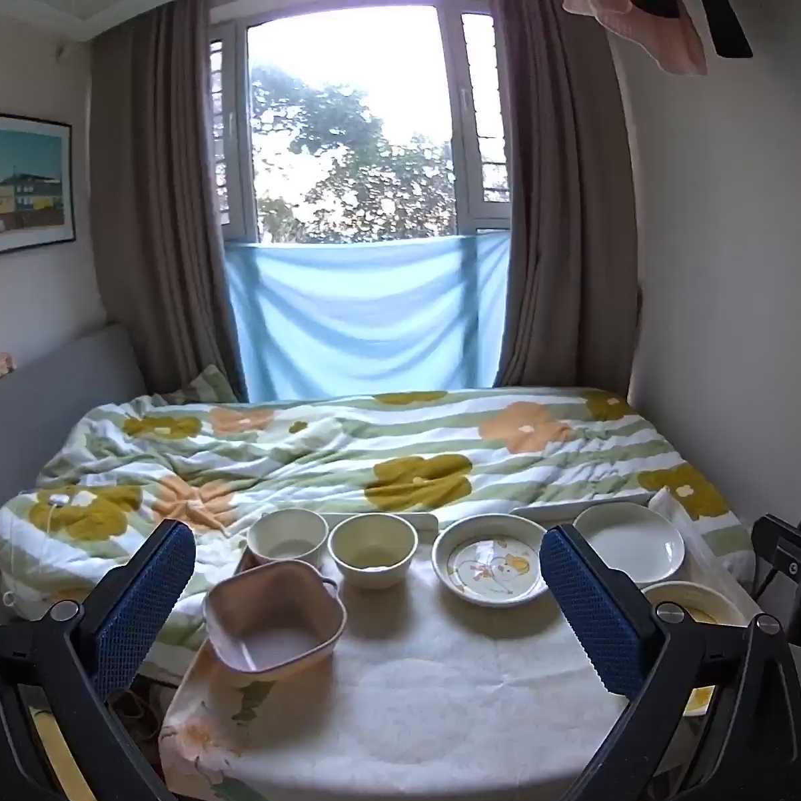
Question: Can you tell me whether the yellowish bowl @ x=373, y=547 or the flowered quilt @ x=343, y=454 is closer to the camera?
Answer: the yellowish bowl

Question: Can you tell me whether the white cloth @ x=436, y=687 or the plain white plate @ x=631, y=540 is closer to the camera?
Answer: the white cloth

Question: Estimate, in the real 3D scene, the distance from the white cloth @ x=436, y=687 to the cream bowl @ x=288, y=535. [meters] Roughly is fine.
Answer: ~0.33 m

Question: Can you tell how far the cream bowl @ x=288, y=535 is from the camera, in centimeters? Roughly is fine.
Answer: ~61 cm

